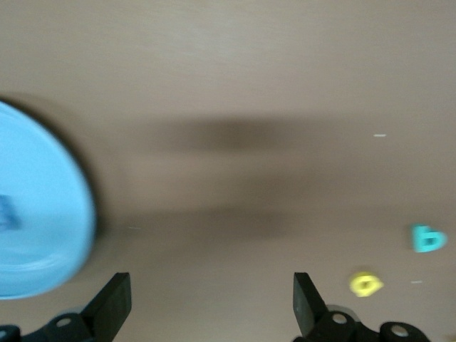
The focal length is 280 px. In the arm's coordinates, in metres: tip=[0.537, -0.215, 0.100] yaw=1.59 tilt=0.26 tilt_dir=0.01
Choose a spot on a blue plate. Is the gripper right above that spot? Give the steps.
Blue plate: pixel (46, 201)
Where the gripper would land: (219, 199)
Error right in the picture ≈ -0.161 m
Error up in the picture ≈ 0.006 m
Picture right, in the arm's axes = (cos(yaw), sin(yaw)) = (cos(1.59), sin(1.59)) = (-0.019, 1.000)
Picture up, in the arm's axes = (-sin(yaw), cos(yaw)) = (-1.000, -0.019)
Move = error right · picture right + error up · picture up = -0.161 · (-0.019, 1.000) + 0.006 · (-1.000, -0.019) = (-0.003, -0.161) m
New position = tip + move = (0.537, -0.215) + (-0.003, -0.161) = (0.534, -0.376) m
Distance to move = √((-0.003)² + (-0.161)²) = 0.161 m
Lined up (within 0.02 m)? 0.161 ≥ 0.02, so no
